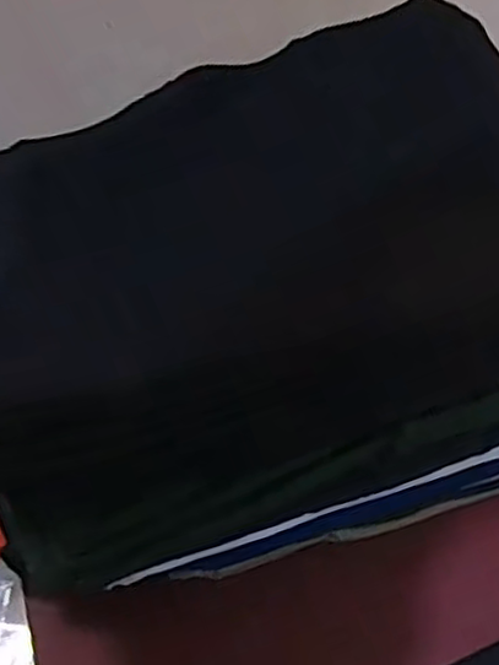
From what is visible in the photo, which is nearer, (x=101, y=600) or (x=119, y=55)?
(x=101, y=600)

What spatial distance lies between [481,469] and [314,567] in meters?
0.174

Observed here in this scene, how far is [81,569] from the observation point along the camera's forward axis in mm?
608

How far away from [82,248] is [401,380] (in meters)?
0.389

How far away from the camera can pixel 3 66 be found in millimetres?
1365

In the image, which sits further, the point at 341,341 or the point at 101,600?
the point at 101,600

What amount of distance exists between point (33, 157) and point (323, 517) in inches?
16.41

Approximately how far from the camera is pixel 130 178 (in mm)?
788

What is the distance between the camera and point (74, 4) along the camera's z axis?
133.4 centimetres

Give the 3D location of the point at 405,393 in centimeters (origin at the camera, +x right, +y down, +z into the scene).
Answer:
(11.9, 4.6, 59.0)

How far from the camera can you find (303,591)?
0.682m

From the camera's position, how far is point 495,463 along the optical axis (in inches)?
27.53

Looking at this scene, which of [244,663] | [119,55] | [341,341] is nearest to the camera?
[341,341]

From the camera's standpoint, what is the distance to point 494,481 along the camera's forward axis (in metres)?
0.715

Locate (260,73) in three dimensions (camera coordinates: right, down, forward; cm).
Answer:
(1.3, -24.8, 77.4)

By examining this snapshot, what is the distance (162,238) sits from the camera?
835 mm

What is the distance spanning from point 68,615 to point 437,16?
63.3 cm

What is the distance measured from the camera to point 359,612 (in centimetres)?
67.0

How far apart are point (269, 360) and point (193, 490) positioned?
0.380 ft

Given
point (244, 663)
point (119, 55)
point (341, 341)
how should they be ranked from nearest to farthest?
point (341, 341) → point (244, 663) → point (119, 55)

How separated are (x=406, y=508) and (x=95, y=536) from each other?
277 millimetres

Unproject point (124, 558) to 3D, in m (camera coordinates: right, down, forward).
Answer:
(-0.093, 0.171, 0.606)

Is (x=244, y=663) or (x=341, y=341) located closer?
(x=341, y=341)
